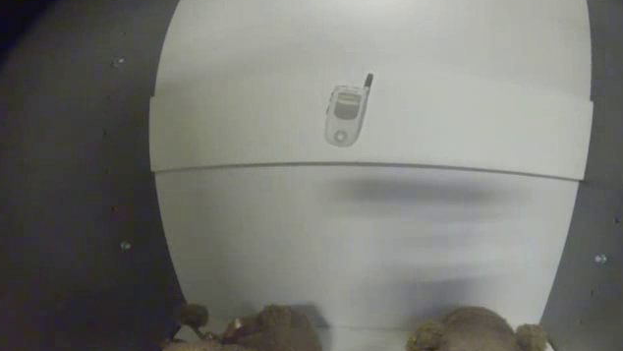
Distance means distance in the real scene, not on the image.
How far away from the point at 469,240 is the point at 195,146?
0.22m

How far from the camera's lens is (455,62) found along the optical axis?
0.19m

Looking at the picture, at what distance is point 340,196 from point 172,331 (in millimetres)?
206

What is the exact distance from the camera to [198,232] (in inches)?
9.97

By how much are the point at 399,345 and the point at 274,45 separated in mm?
276

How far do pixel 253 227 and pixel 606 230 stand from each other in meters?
0.25

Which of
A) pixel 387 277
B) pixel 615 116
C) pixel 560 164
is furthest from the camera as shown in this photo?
pixel 387 277

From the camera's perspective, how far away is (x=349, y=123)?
0.21m

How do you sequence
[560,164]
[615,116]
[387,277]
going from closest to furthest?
[615,116] < [560,164] < [387,277]

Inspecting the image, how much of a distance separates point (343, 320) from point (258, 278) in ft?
0.26

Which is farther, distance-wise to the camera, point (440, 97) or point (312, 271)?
point (312, 271)

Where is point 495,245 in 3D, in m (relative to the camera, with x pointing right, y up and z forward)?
(0.130, -0.054, 0.196)

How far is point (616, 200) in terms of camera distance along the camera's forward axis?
0.13 meters

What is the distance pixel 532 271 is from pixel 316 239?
0.554 ft

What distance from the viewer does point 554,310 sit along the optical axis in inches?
6.97

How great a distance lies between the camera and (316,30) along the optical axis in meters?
0.21

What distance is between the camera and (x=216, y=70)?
0.756ft

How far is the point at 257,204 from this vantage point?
0.772ft

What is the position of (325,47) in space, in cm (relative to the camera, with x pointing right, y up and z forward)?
(0.1, 10.3, 21.1)

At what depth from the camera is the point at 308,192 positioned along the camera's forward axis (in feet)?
0.74

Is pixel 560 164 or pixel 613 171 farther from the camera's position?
pixel 560 164

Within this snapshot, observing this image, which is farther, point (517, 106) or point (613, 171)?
point (517, 106)

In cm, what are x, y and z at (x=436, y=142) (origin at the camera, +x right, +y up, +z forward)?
(7.9, 2.7, 19.9)
